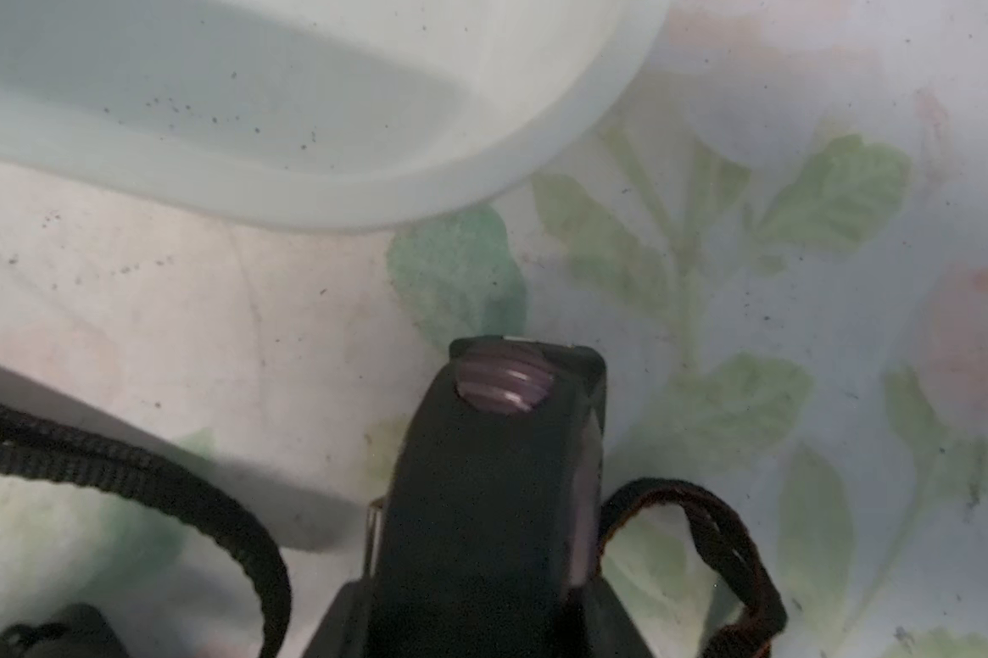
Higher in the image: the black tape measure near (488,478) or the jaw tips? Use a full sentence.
The black tape measure near (488,478) is higher in the image.
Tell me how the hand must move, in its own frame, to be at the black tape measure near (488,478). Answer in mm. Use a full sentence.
To land the fingertips on the black tape measure near (488,478), translate the gripper 4 mm to the right, 26 mm up and 1 mm back.
